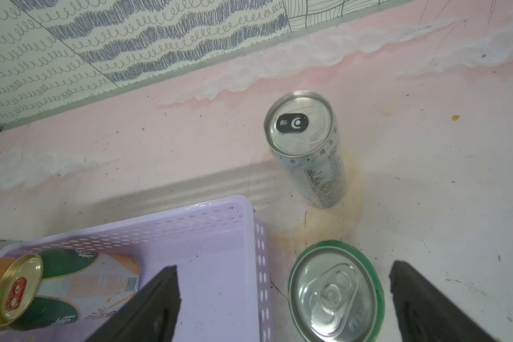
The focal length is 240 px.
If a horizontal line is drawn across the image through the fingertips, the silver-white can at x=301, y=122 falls above it.
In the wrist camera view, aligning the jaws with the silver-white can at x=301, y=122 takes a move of 0.5 inches to the right and 0.8 inches up.
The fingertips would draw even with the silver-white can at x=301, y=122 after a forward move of 4.0 inches.
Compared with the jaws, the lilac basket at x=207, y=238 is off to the left.
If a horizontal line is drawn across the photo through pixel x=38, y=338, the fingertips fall above it.
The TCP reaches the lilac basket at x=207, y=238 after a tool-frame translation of 4.0 inches to the left, 6.1 inches down and 6.3 inches forward.
